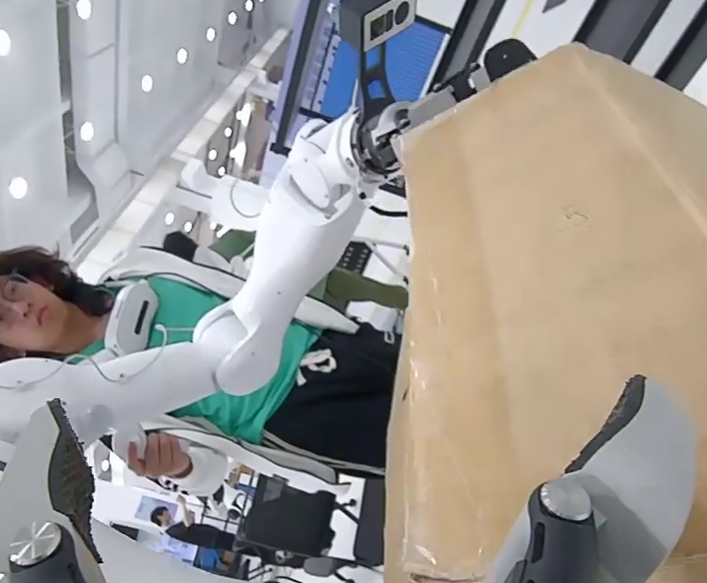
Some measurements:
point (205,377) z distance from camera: 24.4 inches
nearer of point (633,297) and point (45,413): Point (45,413)
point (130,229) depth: 199.4 inches
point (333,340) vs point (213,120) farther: Point (213,120)
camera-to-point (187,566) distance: 18.0 inches
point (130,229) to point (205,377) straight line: 196.7 inches
